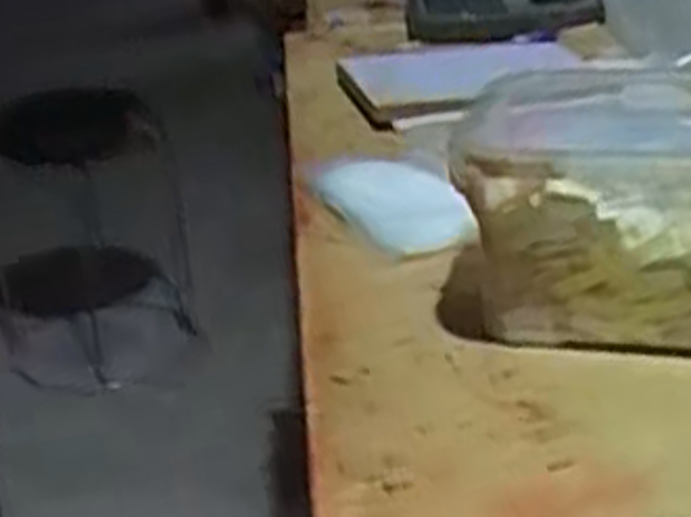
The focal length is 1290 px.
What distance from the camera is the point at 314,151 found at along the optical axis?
1.13m

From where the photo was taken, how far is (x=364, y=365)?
741 millimetres

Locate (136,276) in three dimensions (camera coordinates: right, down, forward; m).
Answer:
(-0.373, 0.032, 2.298)

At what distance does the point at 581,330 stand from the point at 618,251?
0.05 metres

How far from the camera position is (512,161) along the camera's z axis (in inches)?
27.83

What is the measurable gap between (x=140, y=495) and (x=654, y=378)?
129.2 cm

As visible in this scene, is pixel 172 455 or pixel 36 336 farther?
pixel 36 336

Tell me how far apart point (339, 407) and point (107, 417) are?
135.4 centimetres

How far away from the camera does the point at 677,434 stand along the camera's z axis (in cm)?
65.8

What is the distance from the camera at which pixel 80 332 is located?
231.2 cm

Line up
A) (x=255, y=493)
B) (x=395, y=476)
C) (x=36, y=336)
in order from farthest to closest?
(x=36, y=336), (x=255, y=493), (x=395, y=476)

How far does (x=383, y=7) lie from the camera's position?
4.872ft

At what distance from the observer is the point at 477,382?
2.393 ft

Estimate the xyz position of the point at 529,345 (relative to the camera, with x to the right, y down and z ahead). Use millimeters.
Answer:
(106, 50, 751)

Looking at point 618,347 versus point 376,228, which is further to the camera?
point 376,228

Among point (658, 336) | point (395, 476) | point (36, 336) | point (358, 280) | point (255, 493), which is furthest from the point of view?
point (36, 336)

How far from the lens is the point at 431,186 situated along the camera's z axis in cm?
93.9

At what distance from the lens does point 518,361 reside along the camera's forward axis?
745 millimetres

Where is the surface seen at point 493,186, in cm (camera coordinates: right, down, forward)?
(8.1, -3.9, 71.6)

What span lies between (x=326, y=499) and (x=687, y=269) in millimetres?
244

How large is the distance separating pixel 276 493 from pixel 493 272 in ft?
3.95

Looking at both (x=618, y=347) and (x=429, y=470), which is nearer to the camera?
(x=429, y=470)

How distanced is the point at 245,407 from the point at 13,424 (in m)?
0.35
